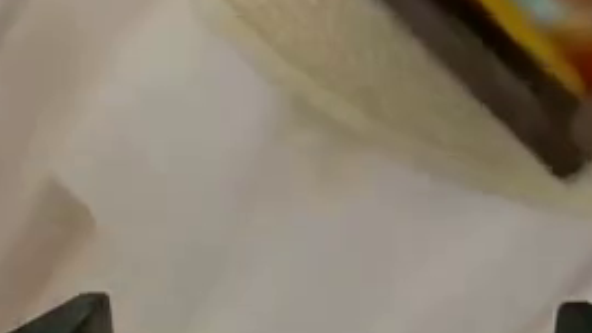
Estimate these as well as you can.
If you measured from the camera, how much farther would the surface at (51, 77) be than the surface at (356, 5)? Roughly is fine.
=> 4 cm
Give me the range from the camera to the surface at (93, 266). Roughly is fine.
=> 28 cm
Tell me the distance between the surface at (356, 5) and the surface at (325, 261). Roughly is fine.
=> 9 cm
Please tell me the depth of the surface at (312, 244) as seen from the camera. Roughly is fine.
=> 26 cm
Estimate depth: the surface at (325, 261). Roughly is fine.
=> 26 cm
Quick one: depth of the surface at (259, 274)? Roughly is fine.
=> 26 cm
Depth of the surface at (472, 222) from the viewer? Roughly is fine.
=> 24 cm
